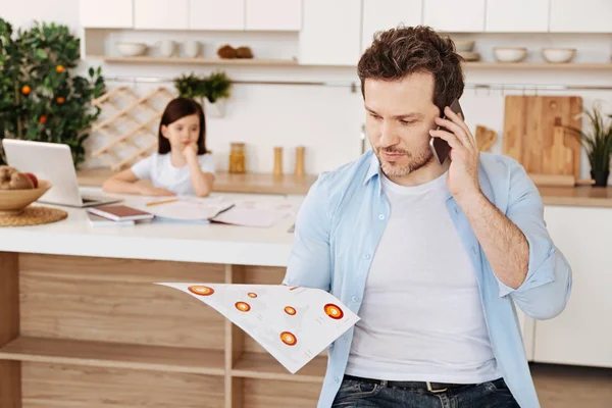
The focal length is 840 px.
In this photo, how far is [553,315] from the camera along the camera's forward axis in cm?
162

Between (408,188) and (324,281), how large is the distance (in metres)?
0.26

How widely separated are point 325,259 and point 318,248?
29 millimetres

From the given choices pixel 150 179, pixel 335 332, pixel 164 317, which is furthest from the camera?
pixel 150 179

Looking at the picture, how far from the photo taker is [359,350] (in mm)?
1706

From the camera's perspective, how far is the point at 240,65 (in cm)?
434

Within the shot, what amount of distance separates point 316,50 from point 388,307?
2.50 meters

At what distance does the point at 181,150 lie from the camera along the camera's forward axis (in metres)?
3.77

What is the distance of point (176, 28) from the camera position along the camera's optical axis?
4.12 meters

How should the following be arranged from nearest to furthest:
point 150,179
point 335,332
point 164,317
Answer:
1. point 335,332
2. point 164,317
3. point 150,179

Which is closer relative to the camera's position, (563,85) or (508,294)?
(508,294)

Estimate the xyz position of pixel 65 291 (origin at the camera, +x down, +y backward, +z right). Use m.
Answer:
(0.28, -2.67, -0.77)

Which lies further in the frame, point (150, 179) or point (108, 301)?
point (150, 179)

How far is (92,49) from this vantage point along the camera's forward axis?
4.35m

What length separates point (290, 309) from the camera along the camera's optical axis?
1568 mm

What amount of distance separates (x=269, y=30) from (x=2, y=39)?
4.80ft

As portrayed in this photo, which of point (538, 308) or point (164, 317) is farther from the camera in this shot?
point (164, 317)

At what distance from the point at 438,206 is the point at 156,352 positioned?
1.21m

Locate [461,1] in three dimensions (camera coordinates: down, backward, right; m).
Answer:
(-0.93, -3.84, 0.71)

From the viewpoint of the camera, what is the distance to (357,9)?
3906 mm

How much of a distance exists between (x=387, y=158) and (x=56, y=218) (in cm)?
134

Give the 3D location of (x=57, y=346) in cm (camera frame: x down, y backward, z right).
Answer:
(44, -262, -78)

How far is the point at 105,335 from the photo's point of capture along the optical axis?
265 centimetres
